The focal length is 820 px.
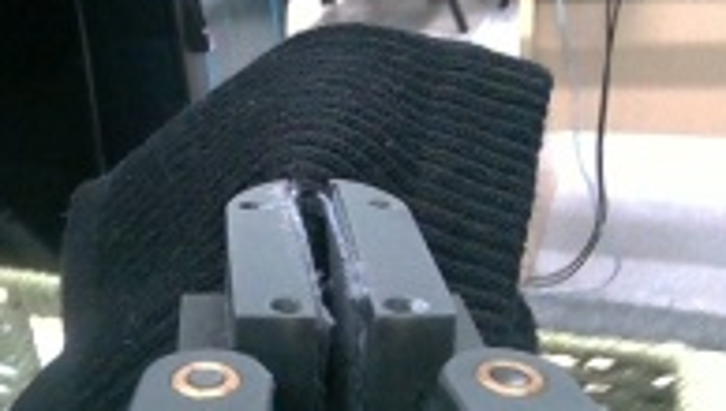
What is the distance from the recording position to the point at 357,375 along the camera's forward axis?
0.083 m

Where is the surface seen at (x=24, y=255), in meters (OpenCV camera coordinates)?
(-0.681, 0.102, 1.556)

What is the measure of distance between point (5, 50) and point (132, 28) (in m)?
0.232

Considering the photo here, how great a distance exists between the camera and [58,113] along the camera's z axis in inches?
56.10

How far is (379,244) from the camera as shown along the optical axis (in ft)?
0.310

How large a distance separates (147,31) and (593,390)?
1338 mm

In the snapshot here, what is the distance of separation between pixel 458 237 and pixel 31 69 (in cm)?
141.3

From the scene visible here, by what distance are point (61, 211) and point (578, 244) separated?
42.07 inches

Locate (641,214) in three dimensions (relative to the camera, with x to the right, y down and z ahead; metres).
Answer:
(0.604, 0.021, 1.900)

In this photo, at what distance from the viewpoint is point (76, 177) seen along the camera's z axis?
1490 millimetres

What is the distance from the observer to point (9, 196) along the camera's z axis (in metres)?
1.549

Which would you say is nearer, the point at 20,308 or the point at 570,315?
the point at 20,308

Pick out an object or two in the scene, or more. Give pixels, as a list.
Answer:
- sock [391,117]

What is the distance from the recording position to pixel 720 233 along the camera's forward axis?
182.2cm

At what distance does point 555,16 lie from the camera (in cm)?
141.7

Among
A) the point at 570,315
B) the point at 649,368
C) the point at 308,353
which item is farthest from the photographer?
the point at 570,315

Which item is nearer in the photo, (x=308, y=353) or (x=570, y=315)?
(x=308, y=353)

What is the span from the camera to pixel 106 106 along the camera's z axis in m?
1.427
